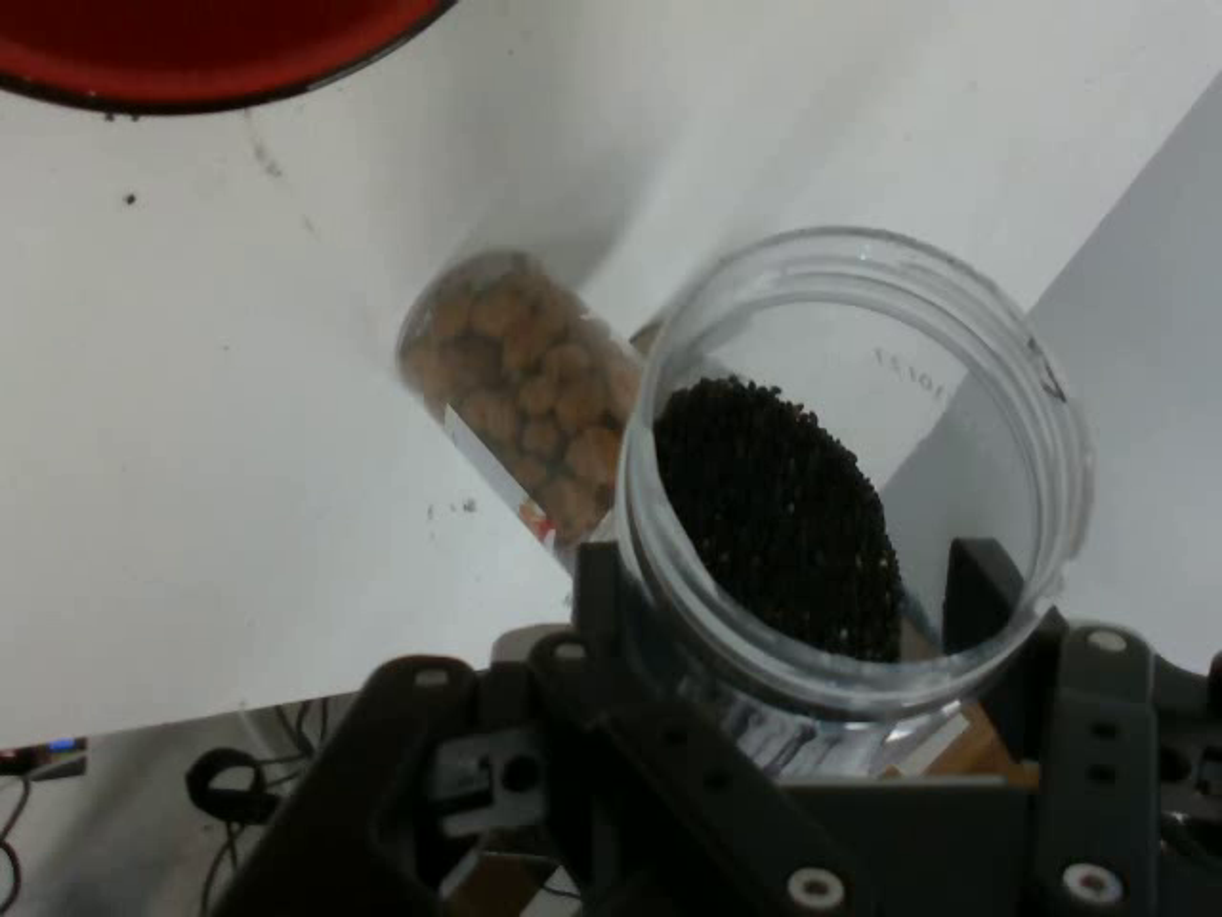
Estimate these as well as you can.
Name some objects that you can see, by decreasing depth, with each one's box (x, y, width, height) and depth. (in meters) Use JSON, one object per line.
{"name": "jar of brown nuts", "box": [399, 250, 241, 314], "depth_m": 0.349}
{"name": "red bowl", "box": [0, 0, 456, 113], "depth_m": 0.204}

